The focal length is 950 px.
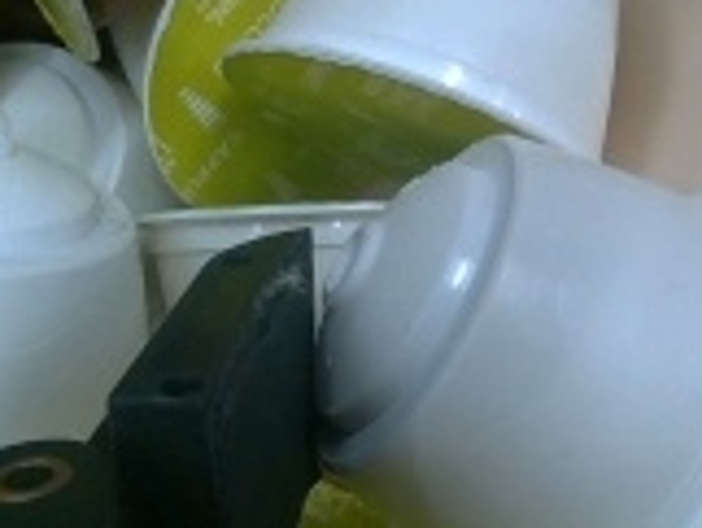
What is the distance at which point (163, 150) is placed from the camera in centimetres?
13.2

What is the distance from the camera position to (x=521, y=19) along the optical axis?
0.103m

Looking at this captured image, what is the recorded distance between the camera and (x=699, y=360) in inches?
3.13

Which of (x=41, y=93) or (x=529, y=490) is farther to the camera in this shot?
(x=41, y=93)

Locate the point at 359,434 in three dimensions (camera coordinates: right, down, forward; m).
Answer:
(0.001, 0.014, 0.081)

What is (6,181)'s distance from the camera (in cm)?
10.7

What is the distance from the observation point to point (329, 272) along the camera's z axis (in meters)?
0.096

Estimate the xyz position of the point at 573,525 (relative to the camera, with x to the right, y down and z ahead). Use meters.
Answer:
(0.020, 0.023, 0.082)

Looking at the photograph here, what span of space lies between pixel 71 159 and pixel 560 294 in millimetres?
84

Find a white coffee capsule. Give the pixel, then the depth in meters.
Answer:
[586,346], 0.079 meters

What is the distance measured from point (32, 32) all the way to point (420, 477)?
0.319 ft

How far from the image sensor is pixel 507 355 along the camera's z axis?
0.080 metres

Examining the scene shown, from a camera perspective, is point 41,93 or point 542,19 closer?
point 542,19

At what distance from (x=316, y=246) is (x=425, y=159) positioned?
2.6cm

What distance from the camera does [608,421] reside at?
7.9cm

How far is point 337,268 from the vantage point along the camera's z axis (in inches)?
3.56

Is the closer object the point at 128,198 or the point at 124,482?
the point at 124,482
